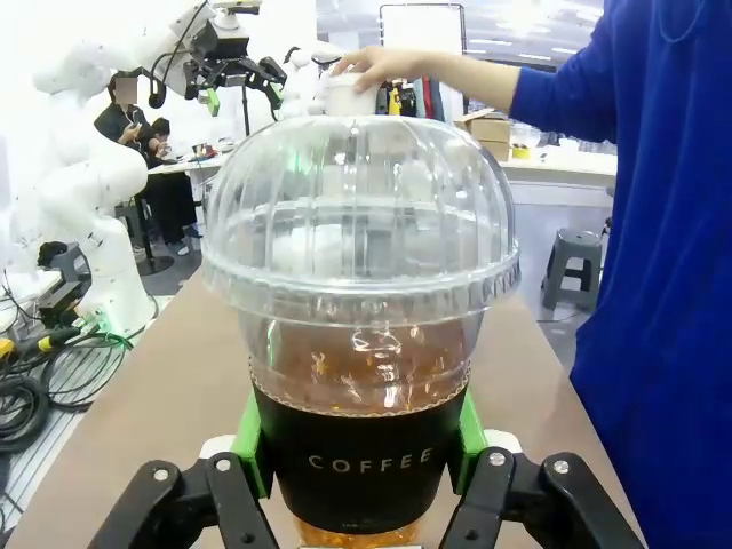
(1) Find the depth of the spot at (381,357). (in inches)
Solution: 3.7 inches
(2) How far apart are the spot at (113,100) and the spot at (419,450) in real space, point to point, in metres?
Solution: 3.208 metres
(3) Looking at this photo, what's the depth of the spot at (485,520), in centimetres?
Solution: 7.8 centimetres
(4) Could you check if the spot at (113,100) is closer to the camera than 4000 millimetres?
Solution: yes
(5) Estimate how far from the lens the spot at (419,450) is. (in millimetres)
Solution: 106 millimetres
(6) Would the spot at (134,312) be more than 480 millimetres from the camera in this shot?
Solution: yes
